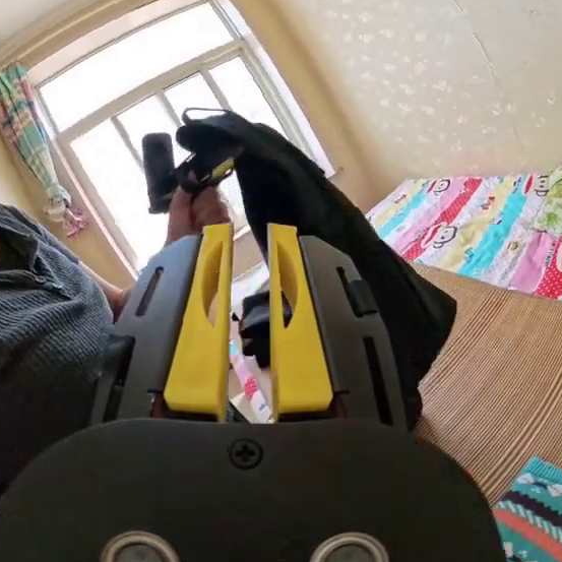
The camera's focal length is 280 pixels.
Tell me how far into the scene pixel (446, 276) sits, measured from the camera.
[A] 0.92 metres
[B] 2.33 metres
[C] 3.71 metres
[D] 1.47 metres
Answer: [A] 0.92 metres
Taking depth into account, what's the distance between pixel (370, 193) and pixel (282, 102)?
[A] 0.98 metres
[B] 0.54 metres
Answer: [A] 0.98 metres
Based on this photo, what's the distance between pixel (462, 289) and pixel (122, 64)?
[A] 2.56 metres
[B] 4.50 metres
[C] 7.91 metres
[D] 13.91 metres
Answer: [A] 2.56 metres
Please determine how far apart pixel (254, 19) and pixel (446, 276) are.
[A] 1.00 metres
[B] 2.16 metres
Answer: [B] 2.16 metres
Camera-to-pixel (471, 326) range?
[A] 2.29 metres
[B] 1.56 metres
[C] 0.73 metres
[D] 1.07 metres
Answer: [C] 0.73 metres
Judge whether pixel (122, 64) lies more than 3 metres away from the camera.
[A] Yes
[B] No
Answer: [B] No
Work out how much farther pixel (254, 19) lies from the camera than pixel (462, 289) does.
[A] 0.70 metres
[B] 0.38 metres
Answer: [A] 0.70 metres
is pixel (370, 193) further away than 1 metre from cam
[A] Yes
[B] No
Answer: [A] Yes
